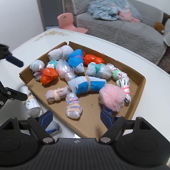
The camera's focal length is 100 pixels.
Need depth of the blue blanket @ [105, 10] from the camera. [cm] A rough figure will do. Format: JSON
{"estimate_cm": 75}

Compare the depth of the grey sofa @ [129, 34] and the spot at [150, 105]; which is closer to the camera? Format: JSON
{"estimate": "spot at [150, 105]"}

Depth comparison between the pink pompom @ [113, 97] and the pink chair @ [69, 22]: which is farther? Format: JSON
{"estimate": "pink chair"}

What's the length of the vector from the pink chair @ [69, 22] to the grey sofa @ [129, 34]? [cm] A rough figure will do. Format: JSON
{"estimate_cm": 57}

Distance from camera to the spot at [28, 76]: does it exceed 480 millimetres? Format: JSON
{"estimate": false}

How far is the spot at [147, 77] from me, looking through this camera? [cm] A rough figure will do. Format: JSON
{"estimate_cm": 26}

